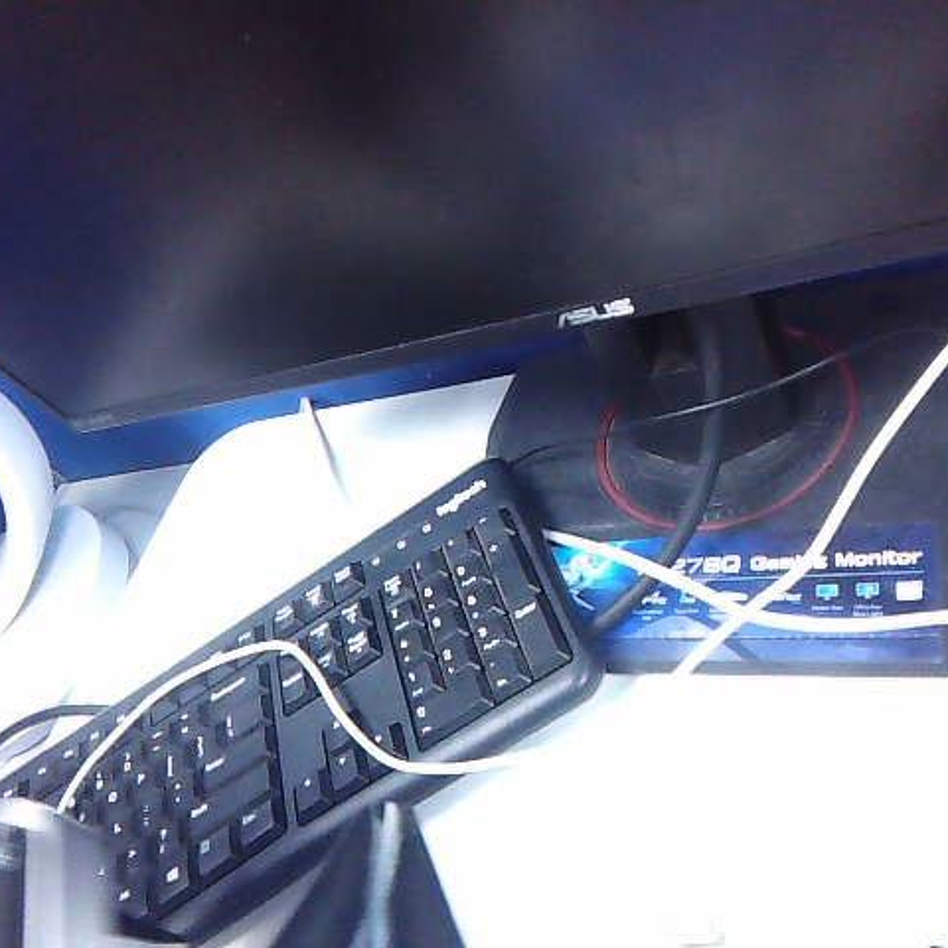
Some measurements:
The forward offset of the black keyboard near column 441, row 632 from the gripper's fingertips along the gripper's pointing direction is twenty-four centimetres.
